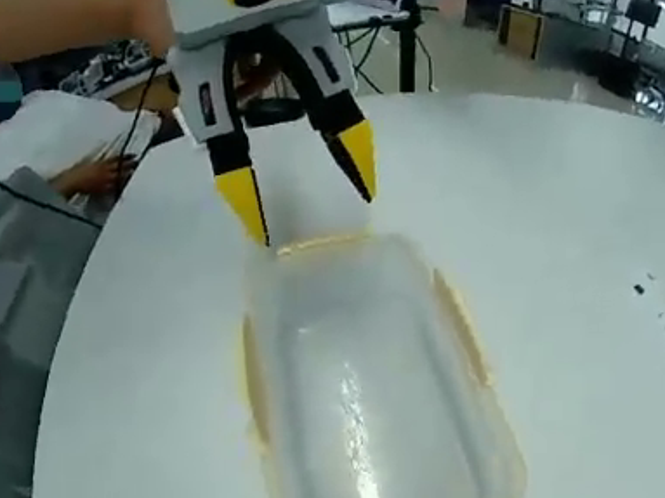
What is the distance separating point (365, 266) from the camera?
307 mm

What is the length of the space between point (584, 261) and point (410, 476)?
0.842ft

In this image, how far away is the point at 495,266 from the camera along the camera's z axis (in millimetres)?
292

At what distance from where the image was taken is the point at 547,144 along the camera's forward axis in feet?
1.515

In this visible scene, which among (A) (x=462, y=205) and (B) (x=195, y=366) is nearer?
(B) (x=195, y=366)

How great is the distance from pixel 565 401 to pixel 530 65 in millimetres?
4409

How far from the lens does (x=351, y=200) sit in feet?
1.239

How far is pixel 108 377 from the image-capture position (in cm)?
26.0

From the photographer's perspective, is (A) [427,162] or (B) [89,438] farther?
(A) [427,162]

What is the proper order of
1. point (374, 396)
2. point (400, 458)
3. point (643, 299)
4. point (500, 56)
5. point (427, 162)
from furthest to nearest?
1. point (500, 56)
2. point (427, 162)
3. point (643, 299)
4. point (374, 396)
5. point (400, 458)

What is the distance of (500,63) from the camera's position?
332.2 centimetres

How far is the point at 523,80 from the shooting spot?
2891 millimetres

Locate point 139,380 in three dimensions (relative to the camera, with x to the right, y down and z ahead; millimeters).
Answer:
(-159, 94, 253)

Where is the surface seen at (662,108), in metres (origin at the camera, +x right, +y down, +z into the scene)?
(3.651, -2.054, 2.822)

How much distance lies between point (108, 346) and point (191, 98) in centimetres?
22.6

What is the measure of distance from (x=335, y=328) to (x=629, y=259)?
30.4 cm

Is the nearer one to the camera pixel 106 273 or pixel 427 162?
pixel 106 273

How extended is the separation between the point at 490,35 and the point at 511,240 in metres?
5.767

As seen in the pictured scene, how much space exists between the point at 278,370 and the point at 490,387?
5.78 inches

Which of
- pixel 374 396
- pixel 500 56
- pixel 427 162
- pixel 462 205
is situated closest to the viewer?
pixel 374 396

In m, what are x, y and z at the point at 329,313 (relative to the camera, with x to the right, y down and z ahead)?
(-0.003, 0.049, 0.275)

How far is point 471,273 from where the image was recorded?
289mm

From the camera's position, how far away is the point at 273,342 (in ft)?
0.860
